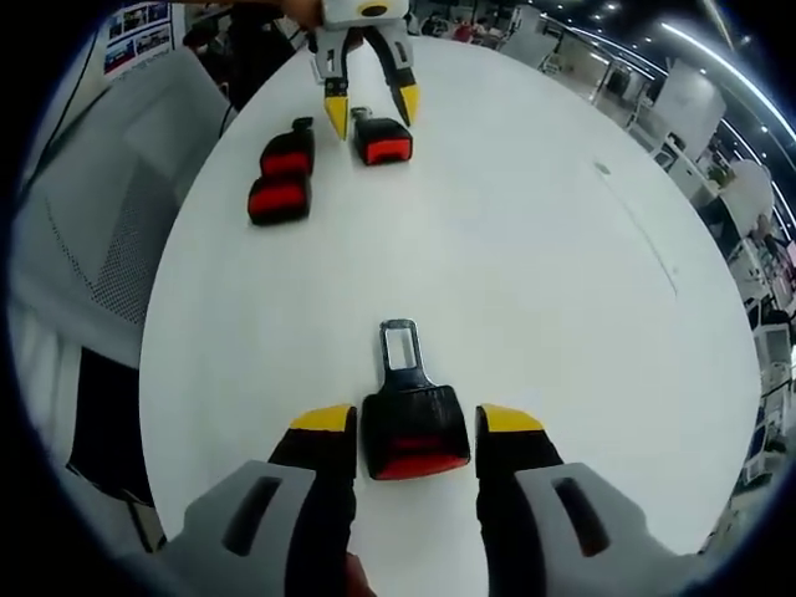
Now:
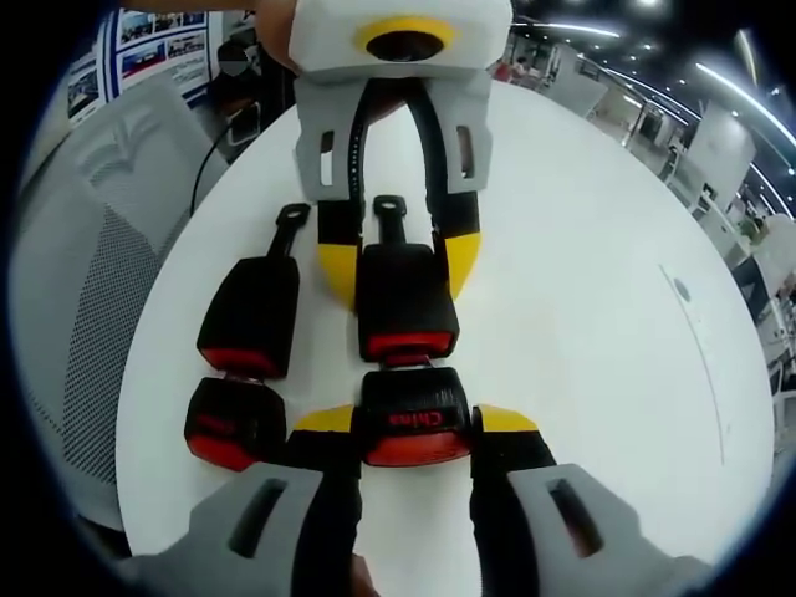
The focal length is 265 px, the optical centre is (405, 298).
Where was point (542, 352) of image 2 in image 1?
[459, 178]
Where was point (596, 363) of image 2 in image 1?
[503, 188]
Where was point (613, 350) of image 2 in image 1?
[519, 186]
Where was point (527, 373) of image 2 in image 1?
[448, 184]
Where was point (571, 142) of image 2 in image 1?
[506, 83]
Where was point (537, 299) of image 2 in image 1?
[456, 157]
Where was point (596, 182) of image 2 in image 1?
[520, 107]
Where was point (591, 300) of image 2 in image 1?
[499, 161]
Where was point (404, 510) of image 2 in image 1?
[377, 238]
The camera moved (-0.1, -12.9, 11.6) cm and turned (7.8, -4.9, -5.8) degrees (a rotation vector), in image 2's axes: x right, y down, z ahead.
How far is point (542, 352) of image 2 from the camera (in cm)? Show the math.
Match in image 1: (459, 178)
Lens distortion: too large to triangulate
Depth by eye ≈ 16.7 cm
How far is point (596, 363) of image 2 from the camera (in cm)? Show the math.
Match in image 1: (503, 188)
Lens distortion: too large to triangulate
Depth by eye ≈ 16.5 cm
